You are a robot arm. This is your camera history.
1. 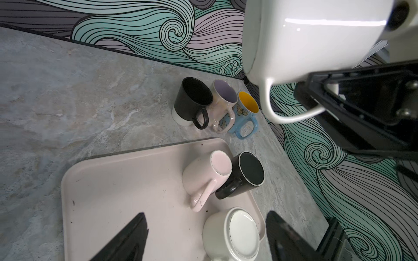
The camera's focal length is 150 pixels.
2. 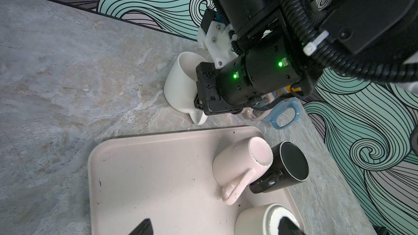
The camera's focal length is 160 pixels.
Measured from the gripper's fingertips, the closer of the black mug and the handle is the handle.
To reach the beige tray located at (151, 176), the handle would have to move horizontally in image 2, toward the left.
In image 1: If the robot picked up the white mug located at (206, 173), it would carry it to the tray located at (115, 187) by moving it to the left in the frame.
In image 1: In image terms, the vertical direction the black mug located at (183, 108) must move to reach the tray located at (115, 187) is down.
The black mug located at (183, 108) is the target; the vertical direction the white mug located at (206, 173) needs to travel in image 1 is up.
